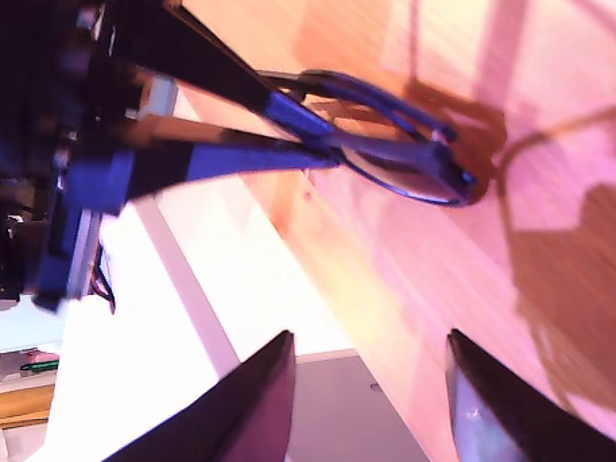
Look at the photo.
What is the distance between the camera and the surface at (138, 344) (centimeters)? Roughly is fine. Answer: 52
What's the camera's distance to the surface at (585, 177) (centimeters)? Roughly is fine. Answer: 18
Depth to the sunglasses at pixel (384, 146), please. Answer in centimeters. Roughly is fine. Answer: 21
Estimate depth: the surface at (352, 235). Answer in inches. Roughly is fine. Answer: 11
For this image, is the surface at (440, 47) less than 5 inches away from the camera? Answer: No.
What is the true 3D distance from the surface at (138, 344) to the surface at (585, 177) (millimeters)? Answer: 418
